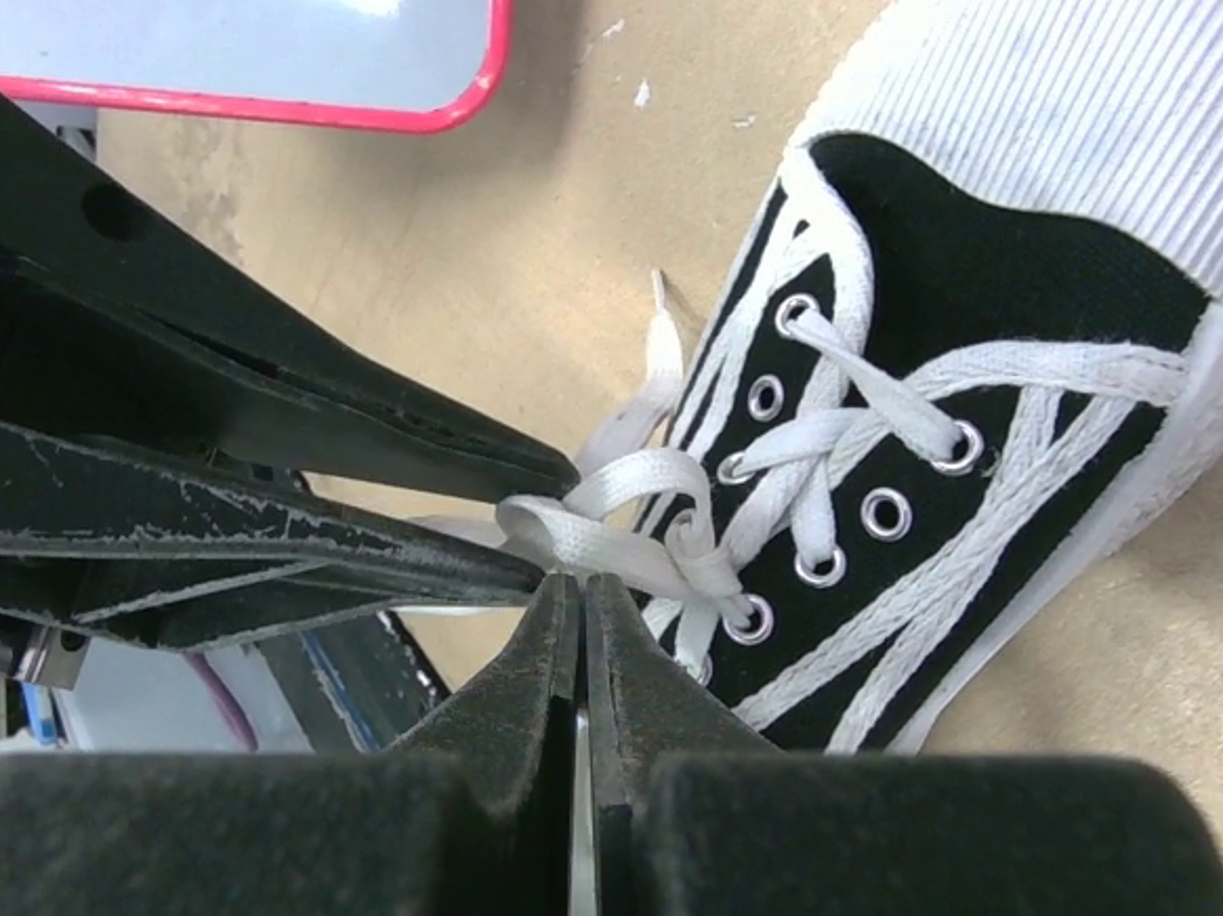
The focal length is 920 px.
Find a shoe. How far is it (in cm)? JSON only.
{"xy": [1049, 255], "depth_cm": 13.4}
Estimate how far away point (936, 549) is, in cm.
14.3
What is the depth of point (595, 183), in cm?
26.2
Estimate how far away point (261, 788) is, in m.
0.034
